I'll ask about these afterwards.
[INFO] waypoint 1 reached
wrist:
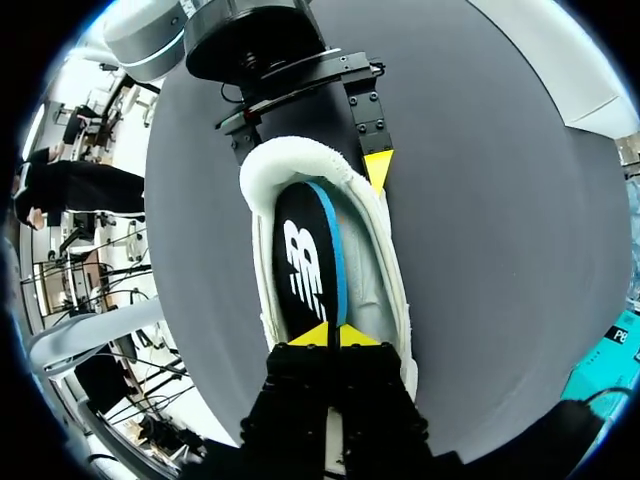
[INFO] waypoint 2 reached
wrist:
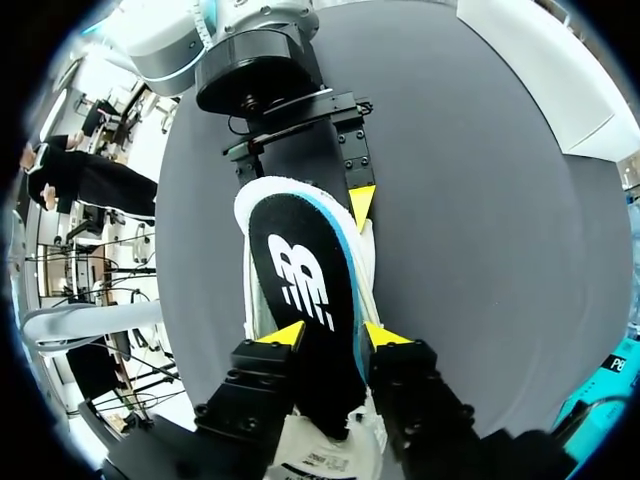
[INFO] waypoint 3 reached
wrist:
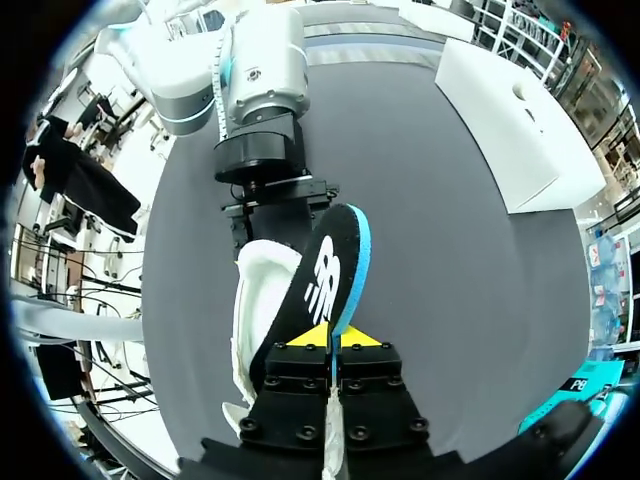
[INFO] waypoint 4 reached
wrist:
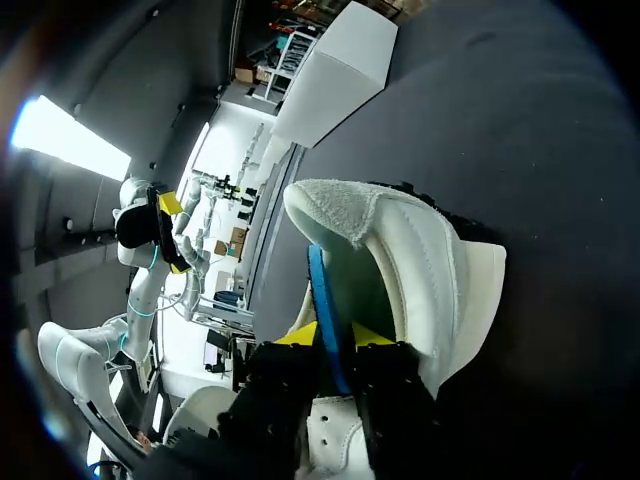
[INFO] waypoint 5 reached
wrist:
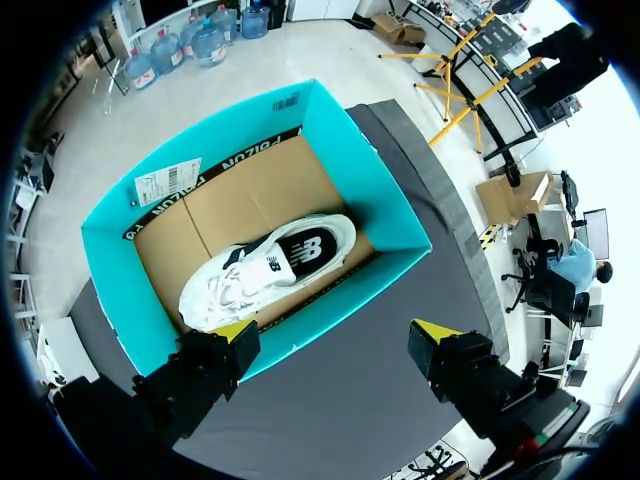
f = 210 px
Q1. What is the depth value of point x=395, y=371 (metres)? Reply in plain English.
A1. Point x=395, y=371 sits about 0.384 m away.

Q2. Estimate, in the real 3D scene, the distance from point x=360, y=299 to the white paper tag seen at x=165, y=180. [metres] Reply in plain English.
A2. The distance is about 0.313 m.

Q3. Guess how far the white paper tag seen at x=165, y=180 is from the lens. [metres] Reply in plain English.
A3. Looks like 0.220 m.

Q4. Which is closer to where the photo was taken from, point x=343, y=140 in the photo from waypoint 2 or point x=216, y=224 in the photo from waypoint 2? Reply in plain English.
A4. Point x=343, y=140 in the photo from waypoint 2 is nearer.

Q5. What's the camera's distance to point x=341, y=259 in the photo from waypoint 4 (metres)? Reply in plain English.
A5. Its depth is about 0.104 m.

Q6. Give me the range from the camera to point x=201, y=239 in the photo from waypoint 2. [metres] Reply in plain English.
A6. The depth is 0.243 m.

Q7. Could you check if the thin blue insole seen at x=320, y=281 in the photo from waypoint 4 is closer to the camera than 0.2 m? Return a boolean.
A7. true

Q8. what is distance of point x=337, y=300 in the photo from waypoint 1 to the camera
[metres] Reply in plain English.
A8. That's 0.103 m.

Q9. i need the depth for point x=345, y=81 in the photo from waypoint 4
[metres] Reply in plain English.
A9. It's about 0.288 m away.

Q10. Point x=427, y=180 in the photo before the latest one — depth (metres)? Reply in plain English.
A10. Roughly 0.173 m from the viewpoint.

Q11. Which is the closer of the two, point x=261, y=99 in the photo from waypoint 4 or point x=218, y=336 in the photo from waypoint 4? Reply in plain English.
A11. That would be point x=218, y=336 in the photo from waypoint 4.

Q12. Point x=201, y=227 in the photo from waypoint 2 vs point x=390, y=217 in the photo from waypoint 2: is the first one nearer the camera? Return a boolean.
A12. false

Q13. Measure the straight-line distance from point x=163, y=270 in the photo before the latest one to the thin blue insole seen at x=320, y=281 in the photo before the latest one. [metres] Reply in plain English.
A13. The distance is about 0.540 m.

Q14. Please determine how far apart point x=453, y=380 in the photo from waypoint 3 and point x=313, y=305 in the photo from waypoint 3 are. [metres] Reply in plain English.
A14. Approximately 0.245 m.

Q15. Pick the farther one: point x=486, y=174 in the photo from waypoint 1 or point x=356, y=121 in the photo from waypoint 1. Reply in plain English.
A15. Point x=486, y=174 in the photo from waypoint 1 is further.

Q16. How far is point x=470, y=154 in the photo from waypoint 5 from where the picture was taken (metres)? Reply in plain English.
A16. Roughly 1.568 m from the viewpoint.

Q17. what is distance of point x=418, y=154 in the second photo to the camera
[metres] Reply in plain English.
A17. About 0.186 m from the camera.

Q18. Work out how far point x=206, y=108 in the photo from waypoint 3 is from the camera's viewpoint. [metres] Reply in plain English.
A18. It's about 0.209 m away.

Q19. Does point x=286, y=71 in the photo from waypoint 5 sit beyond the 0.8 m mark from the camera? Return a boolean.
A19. true

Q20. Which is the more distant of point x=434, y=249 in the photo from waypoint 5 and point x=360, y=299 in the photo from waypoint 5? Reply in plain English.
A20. I'd go with point x=434, y=249 in the photo from waypoint 5.

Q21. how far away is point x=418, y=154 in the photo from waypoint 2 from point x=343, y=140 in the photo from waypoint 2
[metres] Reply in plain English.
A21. Estimated: 0.092 m.

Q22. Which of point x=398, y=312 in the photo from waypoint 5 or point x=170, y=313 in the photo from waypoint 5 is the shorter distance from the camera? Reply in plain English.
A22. Point x=170, y=313 in the photo from waypoint 5, by the look of it.

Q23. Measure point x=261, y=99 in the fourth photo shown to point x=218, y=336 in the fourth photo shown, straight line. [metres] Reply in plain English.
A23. Estimated: 4.798 m.

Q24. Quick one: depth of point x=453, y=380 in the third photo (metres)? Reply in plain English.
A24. Roughly 0.206 m from the viewpoint.

